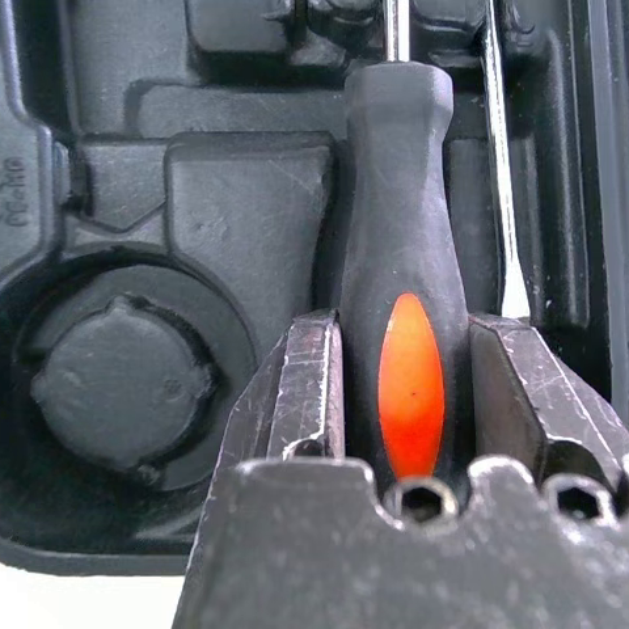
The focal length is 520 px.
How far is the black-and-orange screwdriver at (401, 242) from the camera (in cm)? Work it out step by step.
Actual size ≈ 1.8 cm
Opposite edges: (349, 246), (452, 240)
Size in pixels = √((452 − 349)² + (246 − 240)²) = 103 px
Depth = focal length × actual size ÷ size in pixels = 520 × 1.8 ÷ 103 = 9.1 cm
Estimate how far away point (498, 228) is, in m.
0.116
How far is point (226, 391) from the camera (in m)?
0.105
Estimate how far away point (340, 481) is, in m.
0.049
